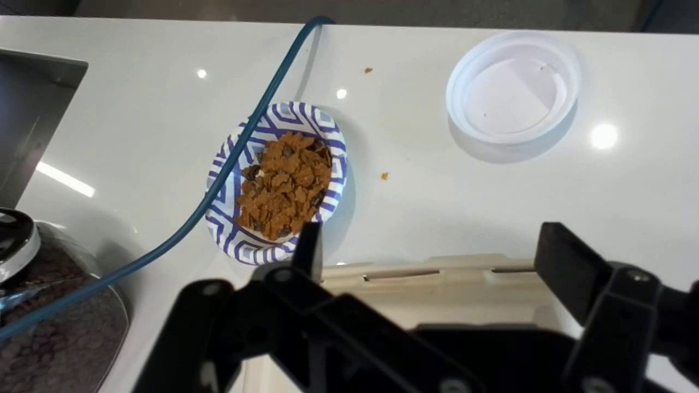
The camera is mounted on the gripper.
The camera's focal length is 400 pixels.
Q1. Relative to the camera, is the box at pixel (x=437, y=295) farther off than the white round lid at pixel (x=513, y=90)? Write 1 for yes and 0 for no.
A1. 0

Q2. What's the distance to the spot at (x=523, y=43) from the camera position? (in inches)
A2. 12.0 inches

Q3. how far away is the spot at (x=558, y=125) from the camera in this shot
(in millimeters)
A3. 286 millimeters

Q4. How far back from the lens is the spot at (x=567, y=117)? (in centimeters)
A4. 28.5 centimeters

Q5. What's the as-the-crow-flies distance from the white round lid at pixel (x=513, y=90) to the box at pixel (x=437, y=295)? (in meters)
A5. 0.174 meters

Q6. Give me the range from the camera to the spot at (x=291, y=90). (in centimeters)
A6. 42.0 centimeters

